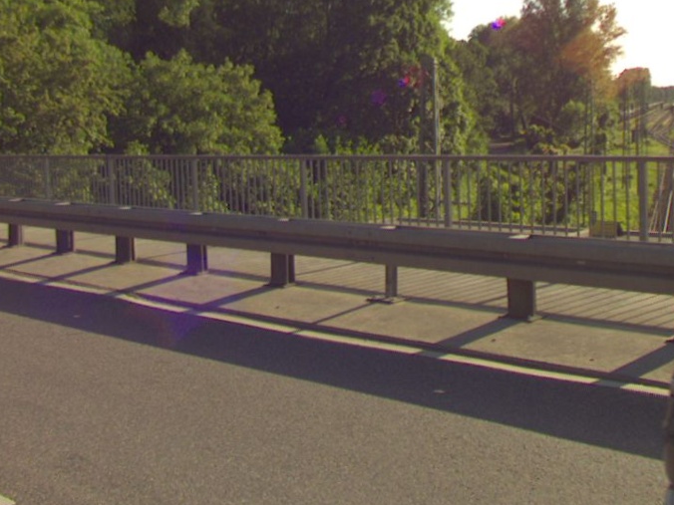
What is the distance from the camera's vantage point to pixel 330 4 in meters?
69.1

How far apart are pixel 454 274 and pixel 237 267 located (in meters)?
2.26

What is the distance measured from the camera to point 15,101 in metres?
36.9

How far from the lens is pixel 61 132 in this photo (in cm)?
3892

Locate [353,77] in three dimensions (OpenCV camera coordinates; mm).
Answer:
(1123, -11431, 66287)

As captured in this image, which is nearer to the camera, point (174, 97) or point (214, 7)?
point (174, 97)

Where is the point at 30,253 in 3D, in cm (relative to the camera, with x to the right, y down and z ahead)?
(-373, 2, 1201)

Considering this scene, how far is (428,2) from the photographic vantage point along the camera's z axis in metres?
69.0

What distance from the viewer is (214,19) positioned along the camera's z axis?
68.2m

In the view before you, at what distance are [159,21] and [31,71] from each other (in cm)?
2363

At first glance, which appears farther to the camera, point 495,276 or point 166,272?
point 166,272

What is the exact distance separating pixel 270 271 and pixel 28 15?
137ft

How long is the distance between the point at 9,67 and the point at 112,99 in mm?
4963

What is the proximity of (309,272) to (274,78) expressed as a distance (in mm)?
57590

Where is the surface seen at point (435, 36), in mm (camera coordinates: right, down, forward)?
(7222, -15440, 72464)

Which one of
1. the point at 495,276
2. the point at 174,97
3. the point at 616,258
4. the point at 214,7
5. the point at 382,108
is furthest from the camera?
the point at 214,7

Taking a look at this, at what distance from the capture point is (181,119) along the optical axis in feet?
152

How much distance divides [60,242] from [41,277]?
6.02ft

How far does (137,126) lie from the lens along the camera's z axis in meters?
43.8

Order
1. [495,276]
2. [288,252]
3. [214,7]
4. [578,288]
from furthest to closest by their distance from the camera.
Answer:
1. [214,7]
2. [288,252]
3. [495,276]
4. [578,288]

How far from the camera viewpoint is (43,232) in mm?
13792

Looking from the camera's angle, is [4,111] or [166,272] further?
[4,111]

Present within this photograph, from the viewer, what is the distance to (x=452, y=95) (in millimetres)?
68763
